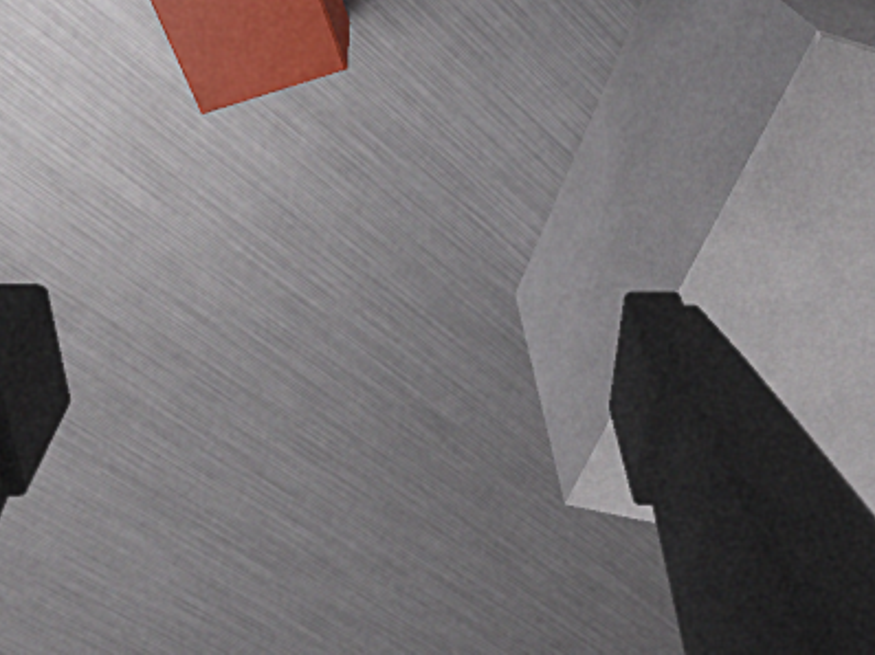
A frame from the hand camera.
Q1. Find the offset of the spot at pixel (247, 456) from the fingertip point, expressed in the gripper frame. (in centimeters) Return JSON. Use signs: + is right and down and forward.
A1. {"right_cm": -4.9, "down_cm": 16.0, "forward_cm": 15.8}

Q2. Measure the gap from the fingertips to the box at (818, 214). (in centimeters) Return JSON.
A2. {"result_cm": 11.4}

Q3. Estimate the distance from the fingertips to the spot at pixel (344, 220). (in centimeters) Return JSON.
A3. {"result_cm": 17.2}

